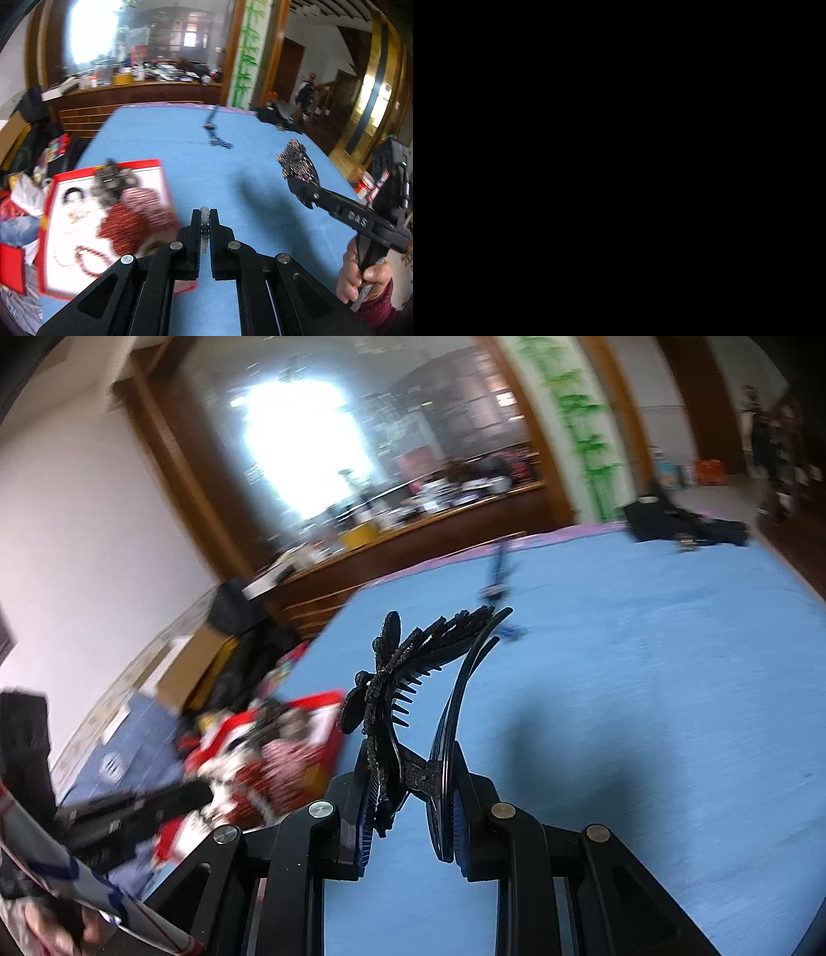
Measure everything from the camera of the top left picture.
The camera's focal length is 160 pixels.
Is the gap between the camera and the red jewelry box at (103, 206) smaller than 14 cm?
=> No
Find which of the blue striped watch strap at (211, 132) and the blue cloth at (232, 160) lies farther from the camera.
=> blue striped watch strap
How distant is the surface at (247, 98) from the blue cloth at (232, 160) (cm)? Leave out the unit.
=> 77.5
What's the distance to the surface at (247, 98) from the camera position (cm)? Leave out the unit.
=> 99.0
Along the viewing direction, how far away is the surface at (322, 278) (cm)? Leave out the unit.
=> 19.4
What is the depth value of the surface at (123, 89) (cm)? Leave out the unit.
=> 66.8
